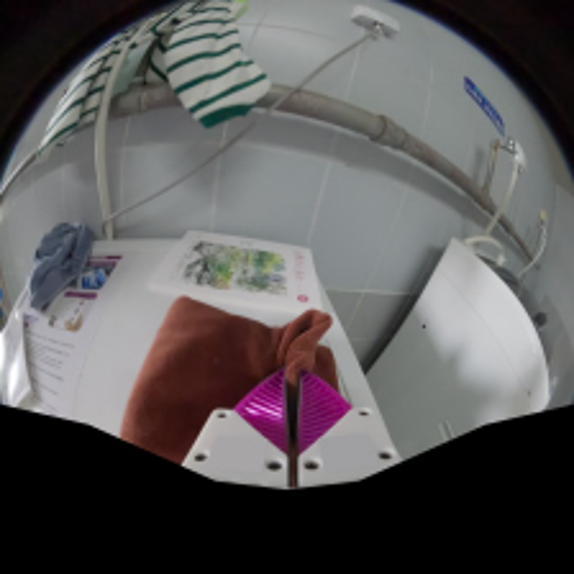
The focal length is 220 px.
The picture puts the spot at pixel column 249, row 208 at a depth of 40 cm.
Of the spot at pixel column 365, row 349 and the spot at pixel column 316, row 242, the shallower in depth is the spot at pixel column 316, row 242.
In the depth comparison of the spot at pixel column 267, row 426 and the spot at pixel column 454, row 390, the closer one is the spot at pixel column 267, row 426.
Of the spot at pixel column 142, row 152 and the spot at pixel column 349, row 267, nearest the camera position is the spot at pixel column 142, row 152.
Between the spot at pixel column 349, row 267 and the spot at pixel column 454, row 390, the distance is 41 cm.
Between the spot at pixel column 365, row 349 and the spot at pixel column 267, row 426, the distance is 78 cm.
